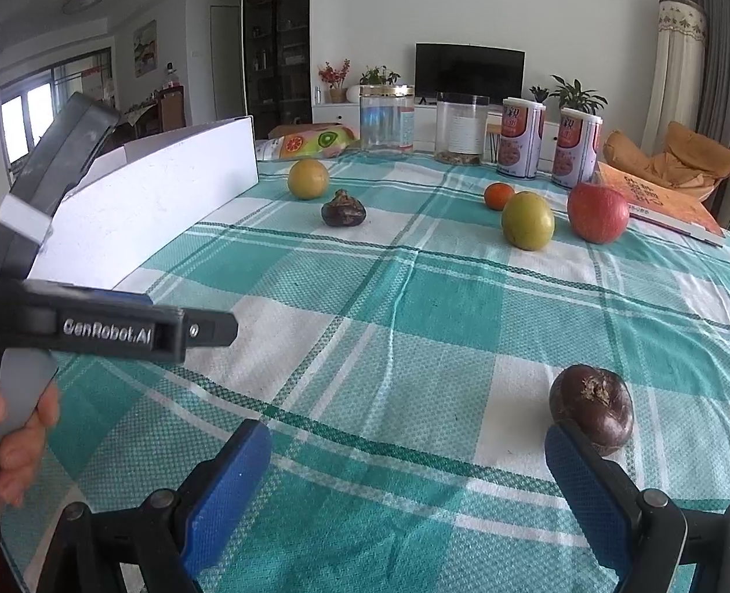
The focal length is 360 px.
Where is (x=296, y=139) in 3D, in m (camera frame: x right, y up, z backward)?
(-0.124, 0.273, -0.574)

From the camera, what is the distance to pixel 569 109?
1.349 ft

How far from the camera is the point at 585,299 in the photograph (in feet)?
0.751

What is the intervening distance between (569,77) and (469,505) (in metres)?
2.998

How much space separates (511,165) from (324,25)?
10.062ft

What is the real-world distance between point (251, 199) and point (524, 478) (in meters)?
0.420

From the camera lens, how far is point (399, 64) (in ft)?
8.350

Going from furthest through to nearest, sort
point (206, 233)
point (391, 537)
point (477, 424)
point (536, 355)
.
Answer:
point (206, 233), point (536, 355), point (477, 424), point (391, 537)

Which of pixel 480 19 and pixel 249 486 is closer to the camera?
pixel 249 486

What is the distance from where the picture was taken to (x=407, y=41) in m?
2.403

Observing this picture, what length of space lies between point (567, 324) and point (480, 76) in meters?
2.861

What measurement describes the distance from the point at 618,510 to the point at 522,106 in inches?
20.11

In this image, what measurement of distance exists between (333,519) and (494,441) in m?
0.079

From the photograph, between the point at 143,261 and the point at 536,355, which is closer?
the point at 536,355

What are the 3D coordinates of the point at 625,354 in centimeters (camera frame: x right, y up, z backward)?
(16.4, -3.4, -18.0)

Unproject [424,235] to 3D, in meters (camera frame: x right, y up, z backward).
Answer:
(0.053, 0.055, -0.315)

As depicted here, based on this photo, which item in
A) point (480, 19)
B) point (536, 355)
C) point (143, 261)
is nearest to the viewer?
point (536, 355)

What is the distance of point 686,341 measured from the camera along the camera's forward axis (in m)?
0.181

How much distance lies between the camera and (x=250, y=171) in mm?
461

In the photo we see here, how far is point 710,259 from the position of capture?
28.5 centimetres

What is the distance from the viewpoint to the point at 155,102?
10.811 ft

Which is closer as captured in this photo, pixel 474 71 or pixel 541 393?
pixel 541 393

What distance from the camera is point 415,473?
13.4cm
